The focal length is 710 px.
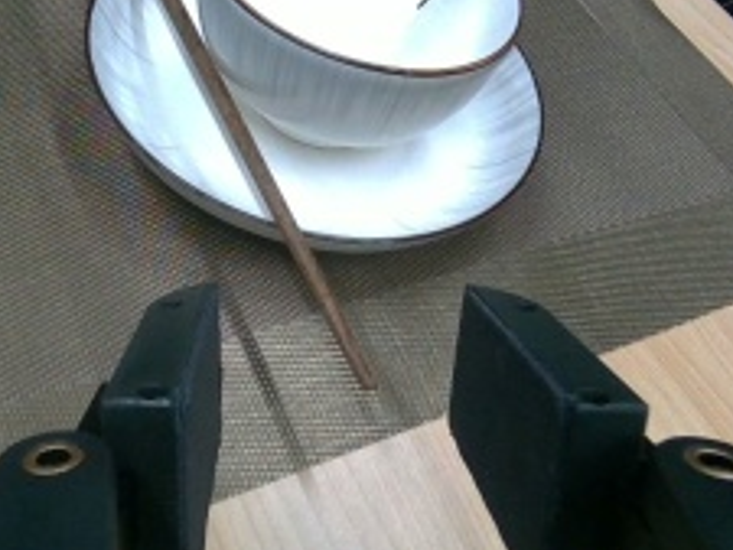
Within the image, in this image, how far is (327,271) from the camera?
262 mm

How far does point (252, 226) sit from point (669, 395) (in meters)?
0.167

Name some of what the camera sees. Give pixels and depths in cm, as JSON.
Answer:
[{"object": "white plate", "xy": [428, 180], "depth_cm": 29.2}, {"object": "chopstick", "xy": [265, 167], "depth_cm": 23.0}, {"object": "white bowl", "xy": [363, 34], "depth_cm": 27.2}]

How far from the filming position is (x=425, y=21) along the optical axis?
27.4 cm

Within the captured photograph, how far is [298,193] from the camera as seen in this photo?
27.3 cm

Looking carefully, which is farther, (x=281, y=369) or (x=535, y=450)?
(x=281, y=369)

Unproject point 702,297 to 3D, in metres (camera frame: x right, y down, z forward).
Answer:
(0.137, 0.010, 0.313)

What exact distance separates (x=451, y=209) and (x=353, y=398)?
0.273 ft

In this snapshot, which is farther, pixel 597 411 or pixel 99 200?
pixel 99 200

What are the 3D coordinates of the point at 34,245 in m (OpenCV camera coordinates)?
(-0.114, -0.010, 0.231)

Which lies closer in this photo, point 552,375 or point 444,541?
point 552,375

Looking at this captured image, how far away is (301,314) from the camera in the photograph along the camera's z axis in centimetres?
24.9

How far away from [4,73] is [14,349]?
0.411ft

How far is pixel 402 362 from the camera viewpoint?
251 mm

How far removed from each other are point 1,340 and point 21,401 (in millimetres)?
23

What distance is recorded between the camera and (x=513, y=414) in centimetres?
8.9

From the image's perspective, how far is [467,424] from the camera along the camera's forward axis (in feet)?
0.352

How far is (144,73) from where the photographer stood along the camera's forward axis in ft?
0.902
